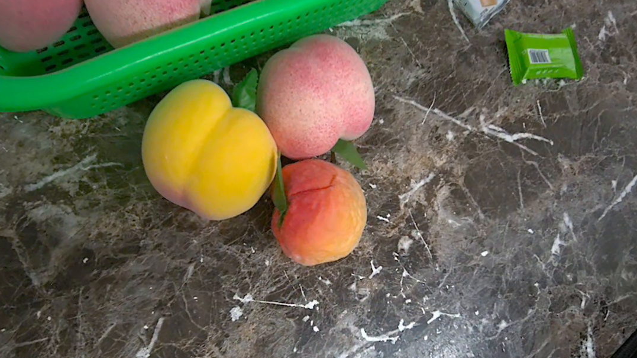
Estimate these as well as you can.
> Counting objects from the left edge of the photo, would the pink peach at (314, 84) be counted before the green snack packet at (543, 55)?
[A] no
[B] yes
B
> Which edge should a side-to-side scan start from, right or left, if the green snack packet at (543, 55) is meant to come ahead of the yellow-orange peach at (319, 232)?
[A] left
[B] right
B
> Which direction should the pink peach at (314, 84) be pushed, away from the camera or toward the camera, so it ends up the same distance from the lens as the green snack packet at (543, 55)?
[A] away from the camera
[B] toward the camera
A
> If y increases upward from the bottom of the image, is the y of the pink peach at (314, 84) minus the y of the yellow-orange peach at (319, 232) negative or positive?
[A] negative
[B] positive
B
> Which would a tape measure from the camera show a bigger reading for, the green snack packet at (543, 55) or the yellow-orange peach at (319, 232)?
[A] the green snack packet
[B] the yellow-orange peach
A
